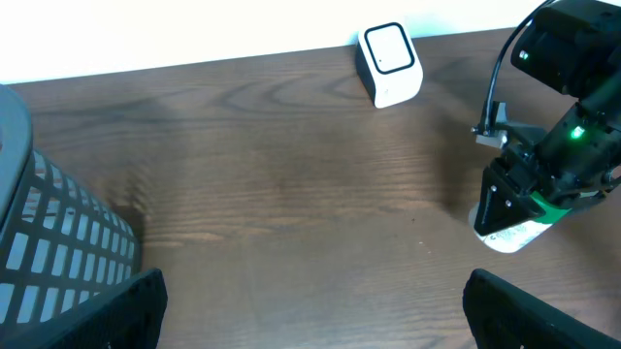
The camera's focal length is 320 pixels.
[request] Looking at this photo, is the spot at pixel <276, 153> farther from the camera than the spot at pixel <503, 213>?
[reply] yes
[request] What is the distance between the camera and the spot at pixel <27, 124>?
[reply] 225 mm
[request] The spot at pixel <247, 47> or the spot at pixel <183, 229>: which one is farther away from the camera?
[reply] the spot at pixel <247, 47>
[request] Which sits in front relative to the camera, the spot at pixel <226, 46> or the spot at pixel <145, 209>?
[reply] the spot at pixel <145, 209>
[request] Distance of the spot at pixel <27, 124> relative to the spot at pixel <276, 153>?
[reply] 340 mm
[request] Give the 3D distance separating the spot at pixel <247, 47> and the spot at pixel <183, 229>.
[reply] 357 mm
